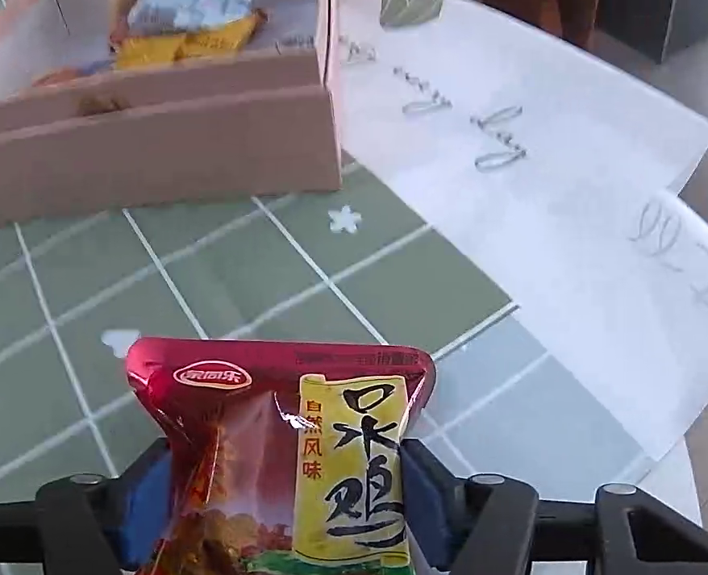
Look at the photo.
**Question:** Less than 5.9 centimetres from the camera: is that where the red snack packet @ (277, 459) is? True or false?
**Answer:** false

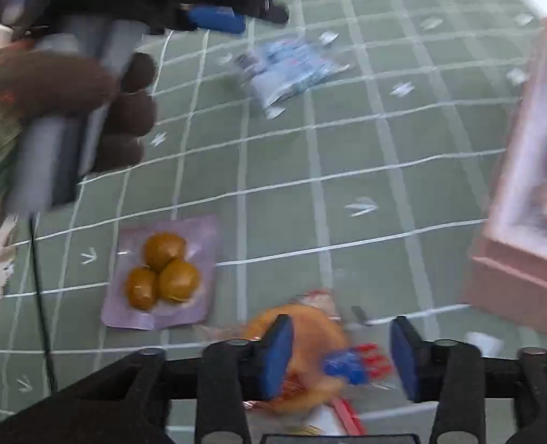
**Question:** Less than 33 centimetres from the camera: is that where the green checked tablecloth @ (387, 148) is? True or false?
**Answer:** true

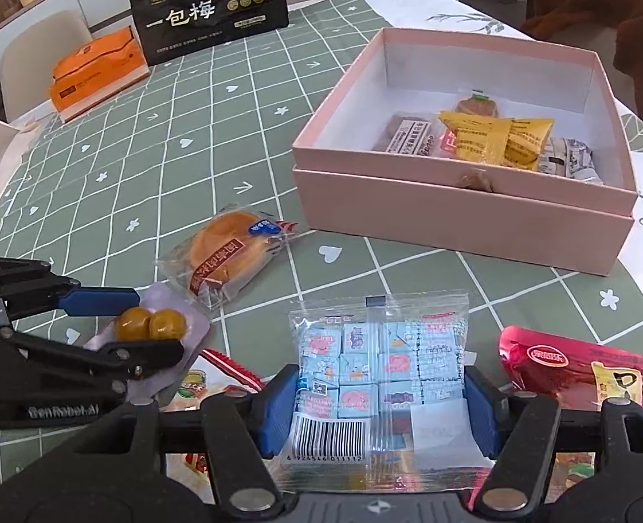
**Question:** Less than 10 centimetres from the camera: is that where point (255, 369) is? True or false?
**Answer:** false

